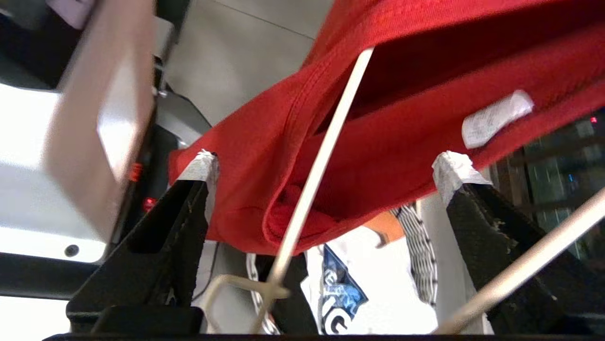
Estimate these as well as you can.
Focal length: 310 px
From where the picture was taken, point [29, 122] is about 10.2 centimeters away.
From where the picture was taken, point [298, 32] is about 106.0 centimeters away.
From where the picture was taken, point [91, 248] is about 28.0 centimeters away.
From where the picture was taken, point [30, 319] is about 24.5 centimeters away.
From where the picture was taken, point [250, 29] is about 97.6 centimeters away.
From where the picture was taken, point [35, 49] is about 9.5 centimeters away.
